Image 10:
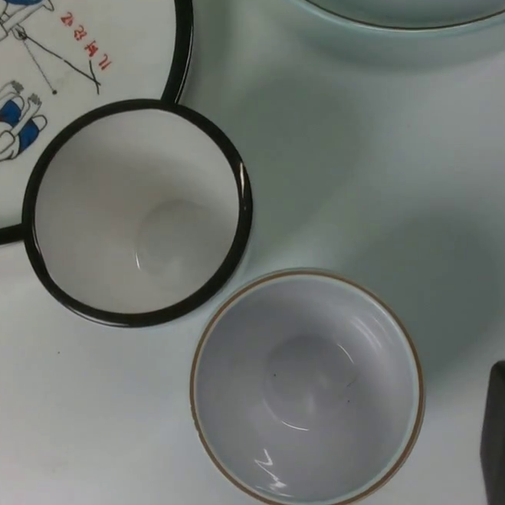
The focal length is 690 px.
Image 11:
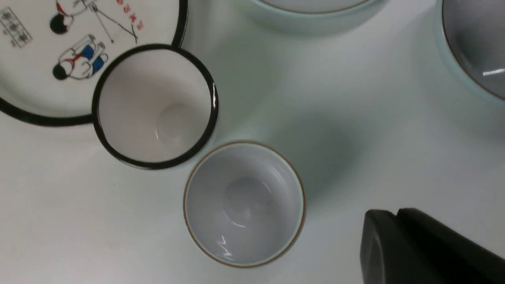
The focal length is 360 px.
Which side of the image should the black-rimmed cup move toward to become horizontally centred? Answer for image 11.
right
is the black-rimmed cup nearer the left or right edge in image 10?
left
